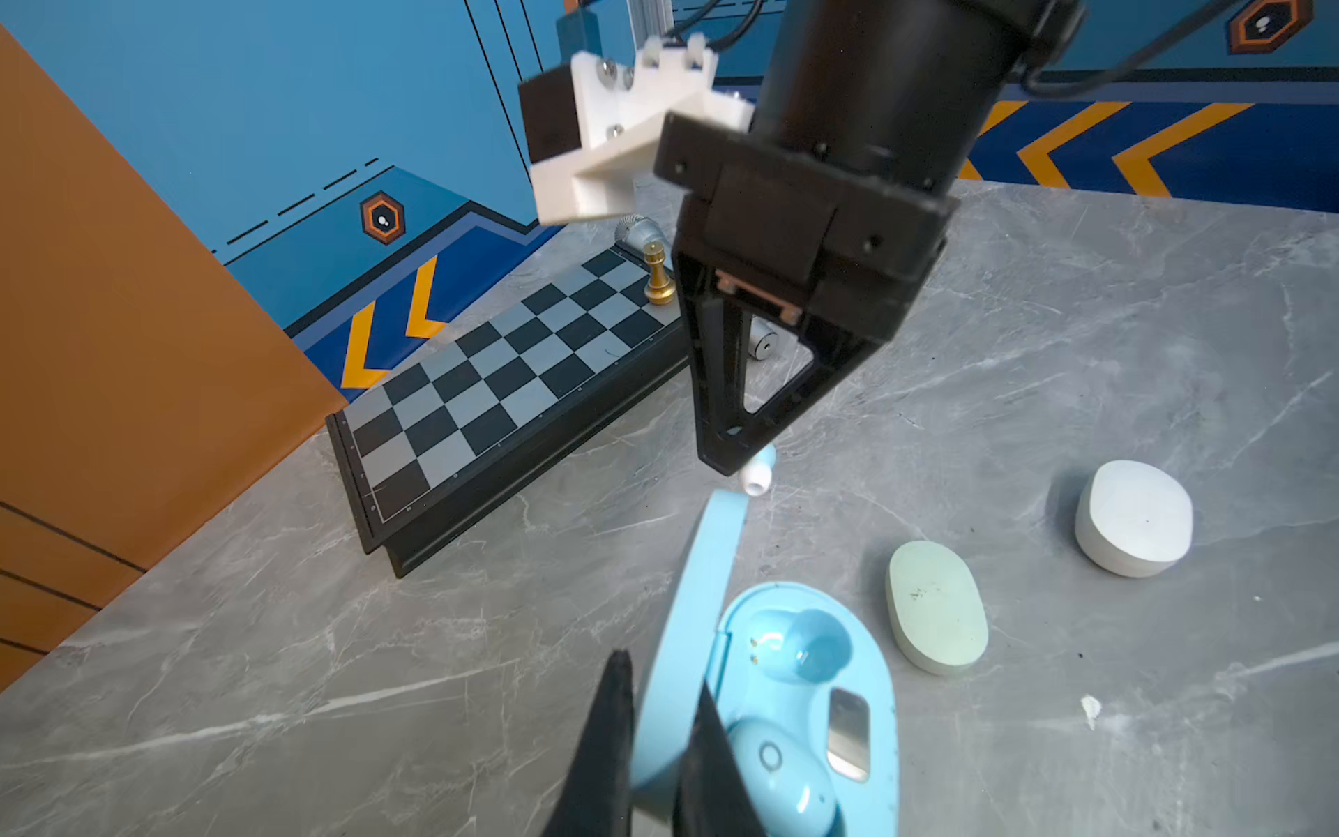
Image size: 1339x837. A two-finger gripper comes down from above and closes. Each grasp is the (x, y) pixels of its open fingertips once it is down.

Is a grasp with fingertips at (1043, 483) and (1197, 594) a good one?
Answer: Yes

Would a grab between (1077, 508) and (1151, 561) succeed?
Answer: No

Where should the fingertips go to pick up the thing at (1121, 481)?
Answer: [[1047, 502], [1198, 554]]

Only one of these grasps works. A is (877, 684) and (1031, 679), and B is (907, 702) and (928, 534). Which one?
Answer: B

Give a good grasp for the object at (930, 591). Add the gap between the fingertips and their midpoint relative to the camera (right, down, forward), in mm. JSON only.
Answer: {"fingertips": [[864, 612], [990, 612]], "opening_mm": 62, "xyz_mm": [146, 101, 250]}

